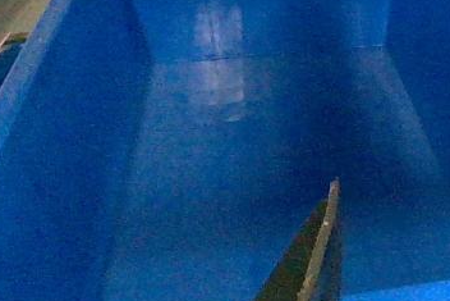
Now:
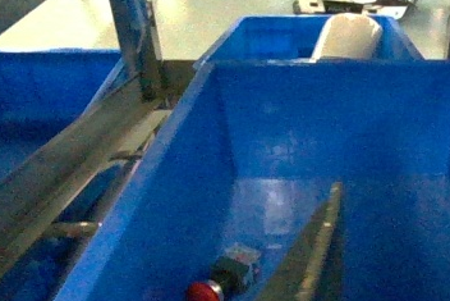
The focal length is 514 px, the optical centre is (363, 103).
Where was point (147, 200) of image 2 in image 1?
[28, 118]
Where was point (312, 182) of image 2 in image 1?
[240, 62]
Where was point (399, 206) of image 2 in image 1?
[335, 84]
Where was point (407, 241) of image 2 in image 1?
[344, 122]
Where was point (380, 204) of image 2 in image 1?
[314, 82]
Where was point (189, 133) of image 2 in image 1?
[80, 23]
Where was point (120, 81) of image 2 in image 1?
out of view
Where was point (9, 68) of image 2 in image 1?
out of view
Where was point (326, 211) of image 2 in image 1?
on the gripper
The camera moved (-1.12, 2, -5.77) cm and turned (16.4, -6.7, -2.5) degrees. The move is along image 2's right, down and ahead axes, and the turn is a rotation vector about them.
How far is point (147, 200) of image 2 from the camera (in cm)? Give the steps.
Same point in image 1: (28, 118)
Lens distortion: too large to triangulate
Estimated depth ≈ 37.7 cm
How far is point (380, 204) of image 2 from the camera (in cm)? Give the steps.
Same point in image 1: (314, 82)
Lens distortion: small
Without the rotation = (314, 82) rotated by (-16.4, 6.7, 2.5) degrees = (372, 231)
Shift in y = 231 - 204 = 27 px
Pixels from centre = 231 - 103 = 128 px
Depth = (focal length * move down - pixels from centre * move ahead) / shift = (514 * 2 - 128 * (-5.77)) / 27 = (1028 - (-738.56)) / 27 = 1766.56 / 27 = 65.4 cm
